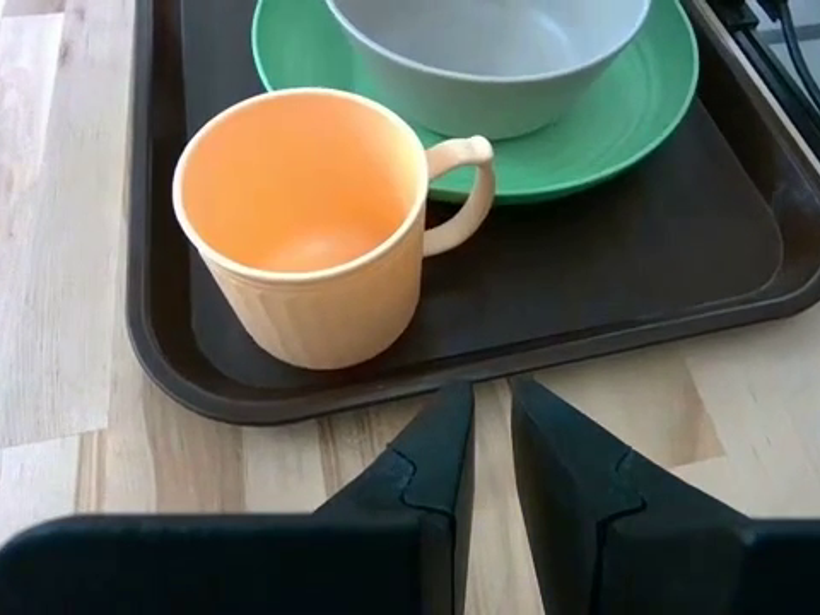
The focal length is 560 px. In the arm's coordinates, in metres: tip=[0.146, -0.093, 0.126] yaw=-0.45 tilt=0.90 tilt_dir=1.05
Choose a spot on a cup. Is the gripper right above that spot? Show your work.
Cup: pixel (304, 169)
Where the gripper would land: (448, 528)
Offset right in the image ~ -0.064 m
Offset up in the image ~ 0.129 m
Image right, in the arm's axes = (cos(yaw), sin(yaw)) = (cos(-0.45), sin(-0.45)) = (0.900, -0.435)
Image up, in the arm's axes = (-sin(yaw), cos(yaw)) = (0.435, 0.900)
Move = offset right * image right + offset up * image up = -0.064 * (0.900, -0.435) + 0.129 * (0.435, 0.900) = (-0.001, 0.144) m
Goal = tip + move = (0.146, -0.093) + (-0.001, 0.144) = (0.145, 0.051) m
Length of the move = sqrt((-0.001)**2 + 0.144**2) = 0.144 m
Lined up (within 0.02 m)? 0.144 >= 0.02, so no
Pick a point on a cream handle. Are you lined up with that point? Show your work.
Cream handle: pixel (462, 152)
Where the gripper would land: (448, 528)
Offset right in the image ~ -0.001 m
Offset up in the image ~ 0.124 m
Image right, in the arm's axes = (cos(yaw), sin(yaw)) = (cos(-0.45), sin(-0.45)) = (0.900, -0.435)
Image up, in the arm's axes = (-sin(yaw), cos(yaw)) = (0.435, 0.900)
Move = offset right * image right + offset up * image up = -0.001 * (0.900, -0.435) + 0.124 * (0.435, 0.900) = (0.053, 0.112) m
Goal = tip + move = (0.146, -0.093) + (0.053, 0.112) = (0.199, 0.019) m
Length of the move = sqrt(0.053**2 + 0.112**2) = 0.124 m
Lined up (within 0.02 m)? 0.124 >= 0.02, so no
